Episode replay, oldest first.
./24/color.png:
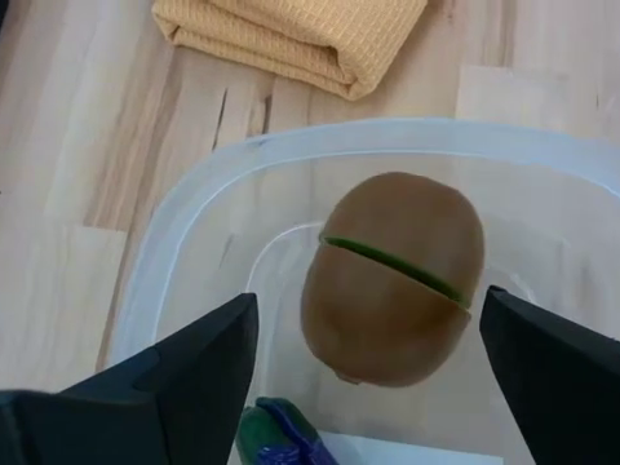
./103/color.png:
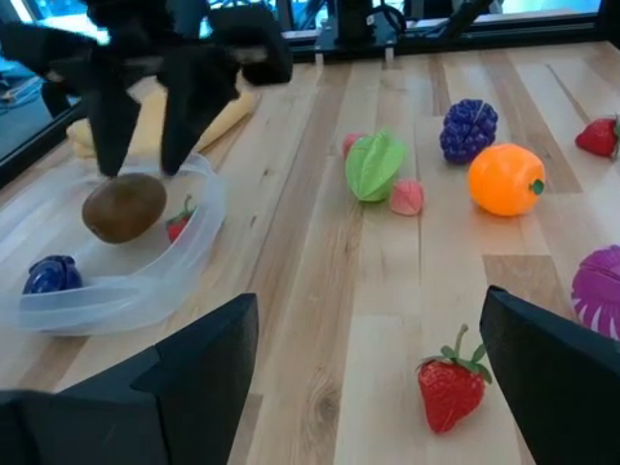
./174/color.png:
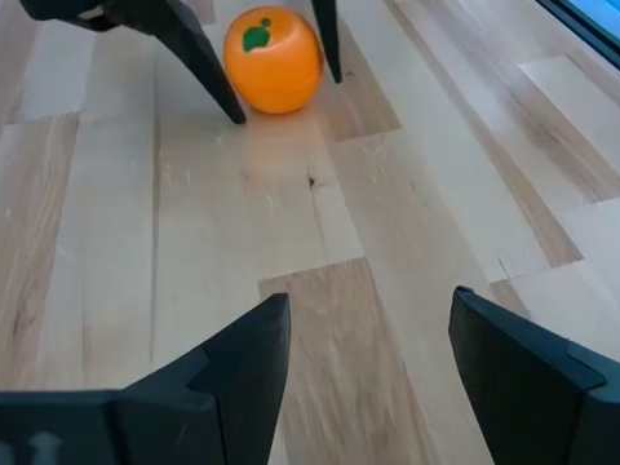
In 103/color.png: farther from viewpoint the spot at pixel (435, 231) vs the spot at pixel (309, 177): the spot at pixel (309, 177)
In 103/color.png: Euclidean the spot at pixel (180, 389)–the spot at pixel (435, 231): 279 millimeters
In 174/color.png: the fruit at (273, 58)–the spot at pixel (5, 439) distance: 201 millimeters
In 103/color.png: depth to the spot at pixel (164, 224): 373 millimeters
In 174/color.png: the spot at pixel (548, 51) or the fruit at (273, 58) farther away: the spot at pixel (548, 51)
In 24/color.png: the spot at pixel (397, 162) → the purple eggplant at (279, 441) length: 112 millimeters
